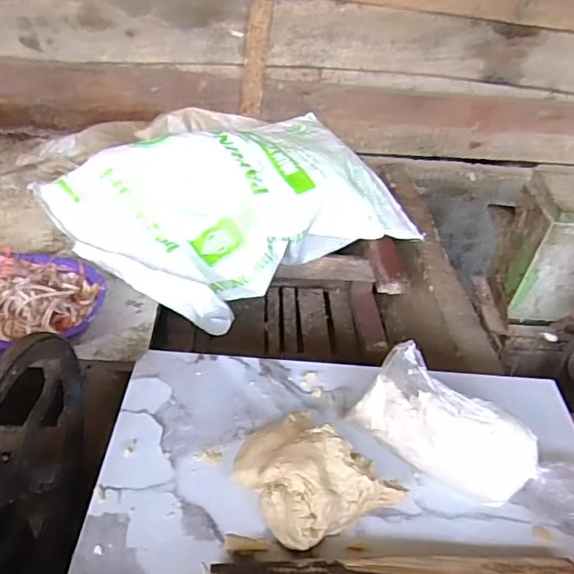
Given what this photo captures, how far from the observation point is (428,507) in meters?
0.514

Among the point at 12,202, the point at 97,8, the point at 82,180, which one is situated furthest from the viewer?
the point at 97,8

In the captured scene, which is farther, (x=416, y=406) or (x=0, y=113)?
(x=0, y=113)

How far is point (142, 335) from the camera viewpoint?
925mm

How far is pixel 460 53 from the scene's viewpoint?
4.793ft

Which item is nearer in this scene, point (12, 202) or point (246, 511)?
point (246, 511)

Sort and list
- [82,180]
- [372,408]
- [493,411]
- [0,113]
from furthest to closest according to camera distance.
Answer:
[0,113], [82,180], [372,408], [493,411]

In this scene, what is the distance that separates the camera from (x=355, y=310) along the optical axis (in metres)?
1.229

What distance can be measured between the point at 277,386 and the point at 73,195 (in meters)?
0.610

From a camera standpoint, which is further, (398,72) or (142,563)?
(398,72)

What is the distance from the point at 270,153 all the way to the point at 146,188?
25.0 centimetres

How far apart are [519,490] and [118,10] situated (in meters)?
1.333

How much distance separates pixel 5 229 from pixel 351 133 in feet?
3.124

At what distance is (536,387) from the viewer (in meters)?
0.635

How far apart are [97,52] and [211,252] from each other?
71.4 cm

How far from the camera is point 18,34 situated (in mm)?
1306

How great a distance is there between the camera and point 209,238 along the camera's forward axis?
1021 mm

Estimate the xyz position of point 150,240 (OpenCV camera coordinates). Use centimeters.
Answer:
(-25.4, -8.8, 99.9)

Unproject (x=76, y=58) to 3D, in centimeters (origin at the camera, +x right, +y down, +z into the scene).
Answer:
(-53.9, -58.5, 137.2)

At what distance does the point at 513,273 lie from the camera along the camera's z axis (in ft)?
3.149

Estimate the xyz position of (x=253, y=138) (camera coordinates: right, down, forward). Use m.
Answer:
(-0.069, -0.304, 1.095)

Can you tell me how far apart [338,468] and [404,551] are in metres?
0.094

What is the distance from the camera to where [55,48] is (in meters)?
1.346
